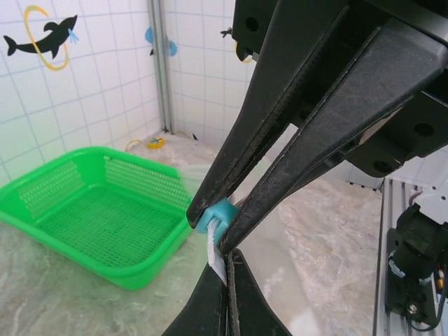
Seen from the camera, point (65,288) lies at a depth of 461 mm.
Point (176,20) sits 818 mm from the camera.
From the lens, the pale zipper strip at (216,256) is about 82 mm away.
Straight-line distance, the pale zipper strip at (216,256) to point (70,325): 453 mm.
